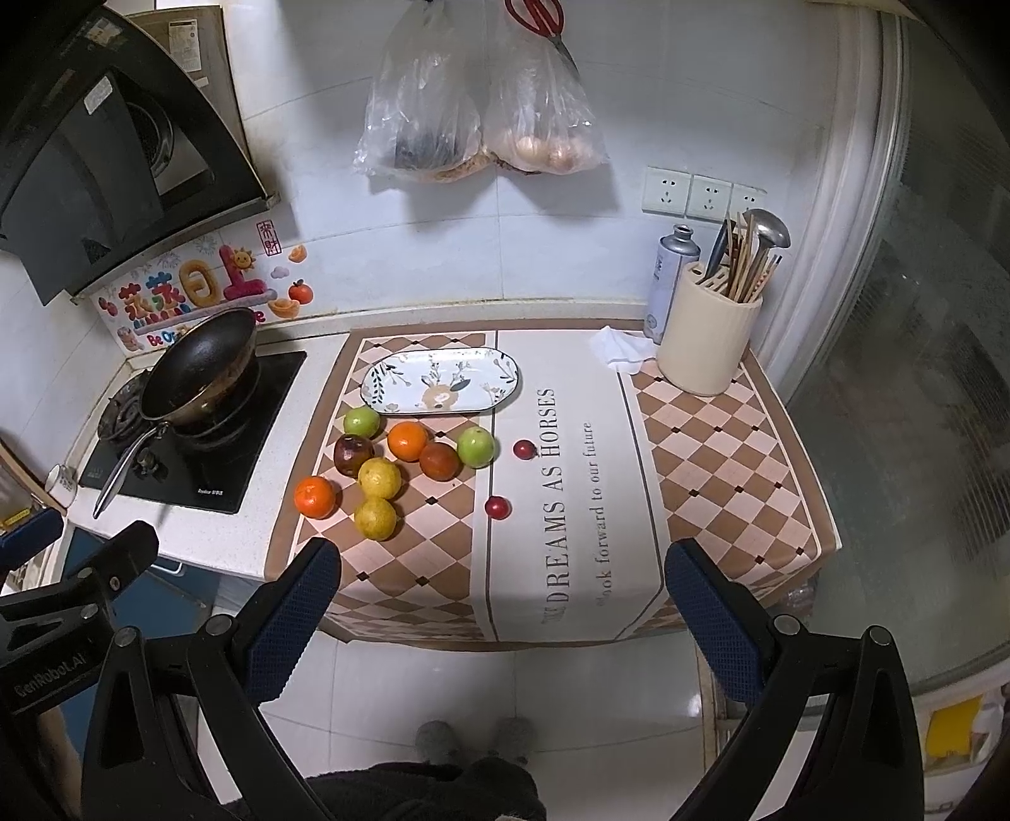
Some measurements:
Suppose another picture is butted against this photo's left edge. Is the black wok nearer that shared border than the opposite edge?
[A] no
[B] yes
[B]
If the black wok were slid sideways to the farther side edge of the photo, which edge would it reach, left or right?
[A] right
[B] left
[A]
